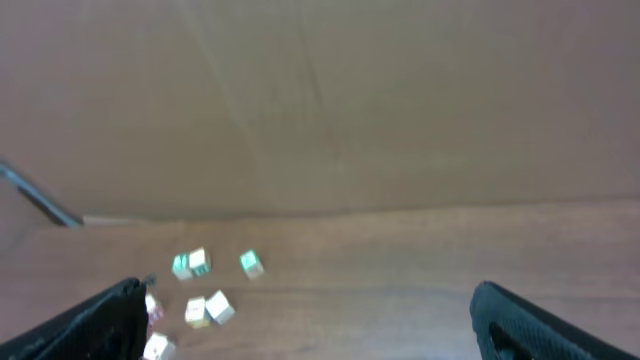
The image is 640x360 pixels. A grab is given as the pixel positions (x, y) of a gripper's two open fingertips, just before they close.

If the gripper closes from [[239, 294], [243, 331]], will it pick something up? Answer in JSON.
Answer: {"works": false, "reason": "slips"}

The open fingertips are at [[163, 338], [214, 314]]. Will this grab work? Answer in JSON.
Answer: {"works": false, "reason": "finger_hits_object"}

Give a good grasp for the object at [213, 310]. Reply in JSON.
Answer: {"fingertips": [[206, 294], [210, 334]]}

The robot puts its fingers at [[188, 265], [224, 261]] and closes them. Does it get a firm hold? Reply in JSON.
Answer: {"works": false, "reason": "finger_hits_object"}

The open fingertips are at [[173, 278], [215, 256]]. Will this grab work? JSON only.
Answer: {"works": true}

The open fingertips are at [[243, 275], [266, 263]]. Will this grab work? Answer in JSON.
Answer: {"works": true}

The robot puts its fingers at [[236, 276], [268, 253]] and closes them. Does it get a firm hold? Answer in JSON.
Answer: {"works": true}

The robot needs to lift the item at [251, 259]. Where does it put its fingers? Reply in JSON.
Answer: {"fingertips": [[241, 275], [266, 259]]}

